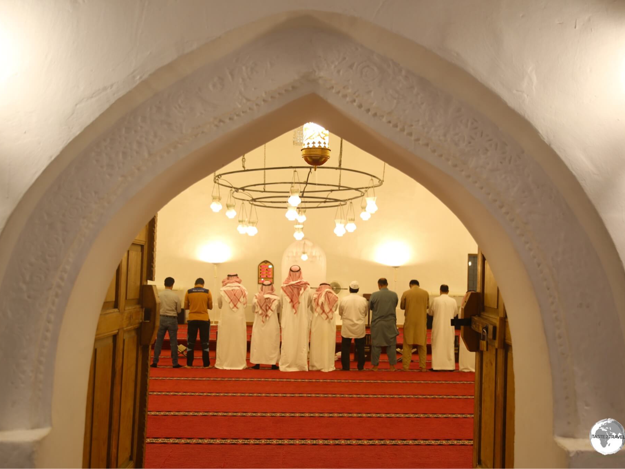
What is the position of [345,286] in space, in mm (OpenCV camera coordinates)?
(653, 1039, 10724)

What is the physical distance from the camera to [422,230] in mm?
10724

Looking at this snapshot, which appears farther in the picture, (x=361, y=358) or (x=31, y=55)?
(x=361, y=358)

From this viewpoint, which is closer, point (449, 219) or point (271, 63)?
point (271, 63)

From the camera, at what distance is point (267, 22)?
1647 millimetres

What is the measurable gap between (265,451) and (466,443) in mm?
1499

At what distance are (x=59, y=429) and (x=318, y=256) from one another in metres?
8.90

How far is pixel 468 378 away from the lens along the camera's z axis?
647 cm

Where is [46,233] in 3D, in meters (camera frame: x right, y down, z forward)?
(-0.84, 0.00, 1.68)

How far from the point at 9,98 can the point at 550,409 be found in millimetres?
1950

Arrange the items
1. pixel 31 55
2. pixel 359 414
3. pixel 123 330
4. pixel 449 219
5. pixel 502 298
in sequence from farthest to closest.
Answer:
pixel 449 219 > pixel 359 414 > pixel 123 330 > pixel 502 298 > pixel 31 55

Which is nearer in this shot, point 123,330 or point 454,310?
point 123,330

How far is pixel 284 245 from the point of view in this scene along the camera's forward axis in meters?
10.7

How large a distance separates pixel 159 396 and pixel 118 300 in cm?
297

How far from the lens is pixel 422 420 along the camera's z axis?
456 cm

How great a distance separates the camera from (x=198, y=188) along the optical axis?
34.9ft

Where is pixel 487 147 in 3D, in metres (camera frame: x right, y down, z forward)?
(0.56, -0.28, 1.75)

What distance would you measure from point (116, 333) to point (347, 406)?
3039mm

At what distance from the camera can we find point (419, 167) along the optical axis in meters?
1.95

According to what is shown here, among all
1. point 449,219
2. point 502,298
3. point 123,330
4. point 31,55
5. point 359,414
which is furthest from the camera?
point 449,219

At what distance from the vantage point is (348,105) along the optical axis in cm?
178

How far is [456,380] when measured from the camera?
6.34 metres

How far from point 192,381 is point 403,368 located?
269cm
